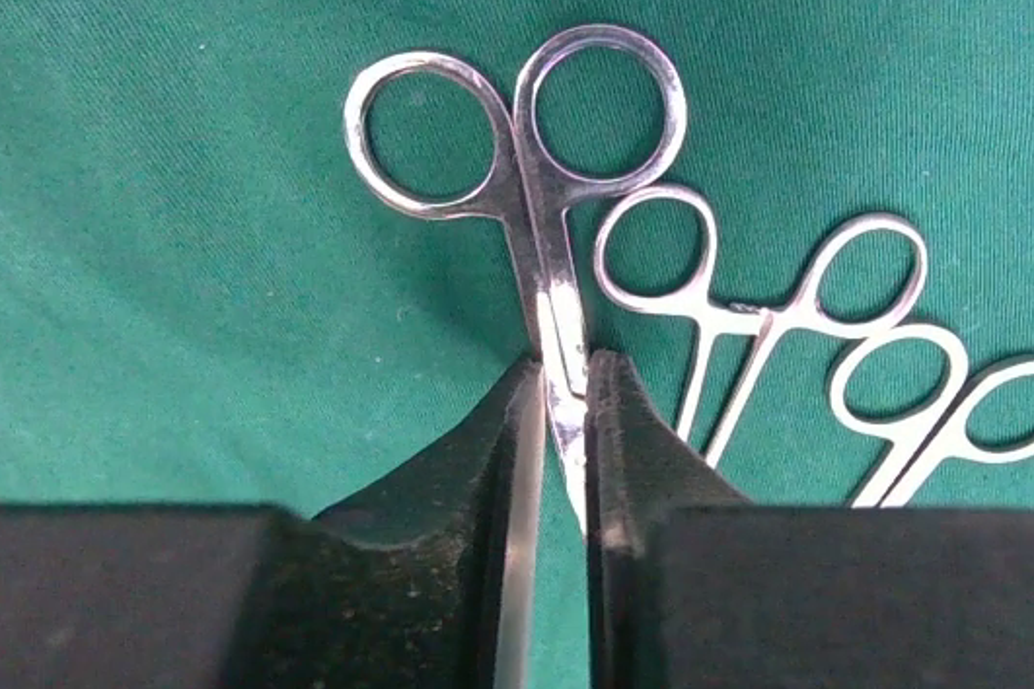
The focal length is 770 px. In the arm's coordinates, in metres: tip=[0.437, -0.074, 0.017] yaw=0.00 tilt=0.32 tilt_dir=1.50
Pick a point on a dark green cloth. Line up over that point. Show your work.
Dark green cloth: at (937, 10)
Where the gripper would land: (568, 369)
Gap right in the picture: about 0.056 m
Gap up in the picture: about 0.069 m
Picture right, in the arm's axes = (cos(yaw), sin(yaw)) = (cos(0.00), sin(0.00)) = (1.000, 0.000)
Picture up, in the arm's axes = (-sin(yaw), cos(yaw)) = (0.000, 1.000)
Move = gap right * picture right + gap up * picture up = 0.056 * (1.000, 0.000) + 0.069 * (0.000, 1.000) = (0.056, 0.069) m
Goal = tip + move = (0.437, -0.074) + (0.056, 0.069) = (0.493, -0.005) m
Length of the move = sqrt(0.056^2 + 0.069^2) = 0.089 m
Lined up already (within 0.02 m)? 0.089 >= 0.02, so no
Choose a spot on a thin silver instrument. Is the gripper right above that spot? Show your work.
Thin silver instrument: at (690, 302)
Where the gripper would land: (568, 369)
Gap right in the picture: about 0.022 m
Gap up in the picture: about 0.018 m
Picture right, in the arm's axes = (cos(yaw), sin(yaw)) = (cos(0.00), sin(0.00)) = (1.000, 0.000)
Picture up, in the arm's axes = (-sin(yaw), cos(yaw)) = (0.000, 1.000)
Move = gap right * picture right + gap up * picture up = 0.022 * (1.000, 0.000) + 0.018 * (0.000, 1.000) = (0.022, 0.018) m
Goal = tip + move = (0.437, -0.074) + (0.022, 0.018) = (0.459, -0.056) m
Length of the move = sqrt(0.022^2 + 0.018^2) = 0.028 m
Lined up (within 0.02 m)? 0.028 >= 0.02, so no
